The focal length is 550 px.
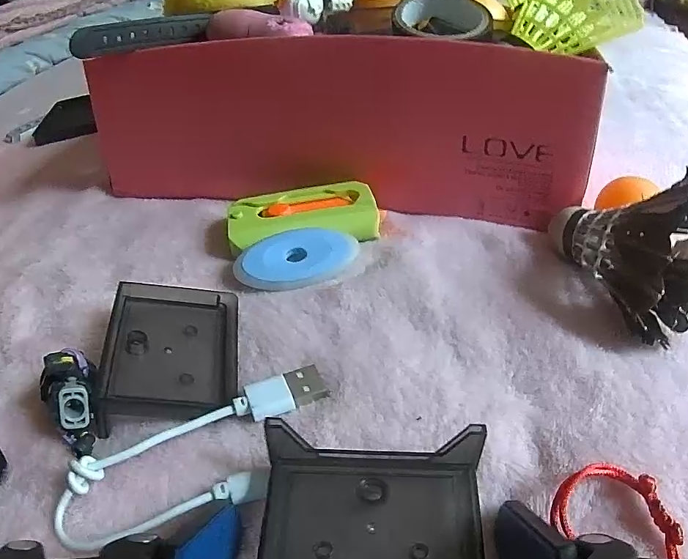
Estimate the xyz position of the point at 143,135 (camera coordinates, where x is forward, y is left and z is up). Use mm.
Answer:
(290, 113, 86)

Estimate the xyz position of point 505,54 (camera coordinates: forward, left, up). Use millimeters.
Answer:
(217, -68, 101)

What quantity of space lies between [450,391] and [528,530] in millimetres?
77

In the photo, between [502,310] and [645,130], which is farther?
[645,130]

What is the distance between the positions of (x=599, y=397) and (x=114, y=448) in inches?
6.56

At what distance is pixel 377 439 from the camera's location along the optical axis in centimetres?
16.2

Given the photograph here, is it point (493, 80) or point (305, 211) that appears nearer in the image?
point (493, 80)

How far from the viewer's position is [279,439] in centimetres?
13.9

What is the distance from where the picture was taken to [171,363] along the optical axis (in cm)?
18.8

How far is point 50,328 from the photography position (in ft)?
0.711

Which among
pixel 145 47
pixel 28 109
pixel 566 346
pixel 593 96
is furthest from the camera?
pixel 28 109

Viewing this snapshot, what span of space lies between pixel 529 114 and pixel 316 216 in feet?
0.354

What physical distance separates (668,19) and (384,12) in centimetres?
152.4

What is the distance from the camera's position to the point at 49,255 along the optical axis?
0.880 feet

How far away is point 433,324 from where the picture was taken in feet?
0.665

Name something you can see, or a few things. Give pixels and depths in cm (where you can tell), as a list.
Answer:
- blue disc (298,258): 23.6 cm
- pink box (349,122): 25.7 cm
- white USB cable (271,398)
- orange ball (628,192)
- green case (305,217): 24.8 cm
- small black connector (71,401): 16.3 cm

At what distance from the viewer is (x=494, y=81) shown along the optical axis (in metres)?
0.227

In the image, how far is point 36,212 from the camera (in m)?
0.315
